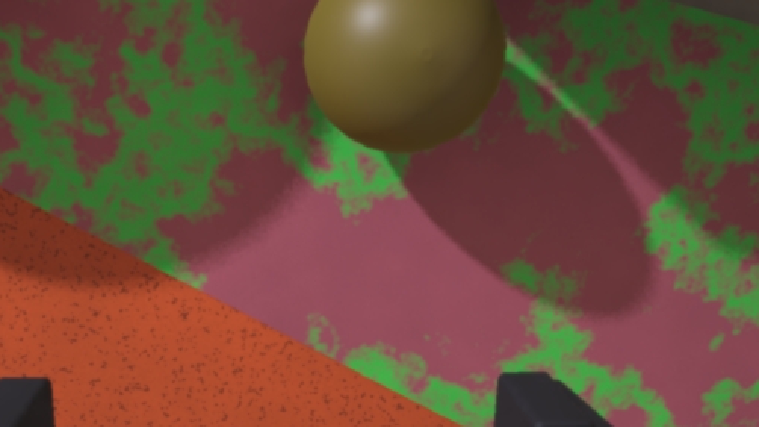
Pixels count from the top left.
what's the side-to-side gap from the fingers to the spot at <578, 246>
Use inches.
Answer:
Right 3.2 inches.
Estimate the sideways and vertical offset of the ball from the gripper's line of sight. Use inches.
Answer:
Right 1.0 inches; up 2.1 inches.
How far should the end effector advance along its axis to be level with the ball, in inches?
Answer:
Roughly 1.5 inches.
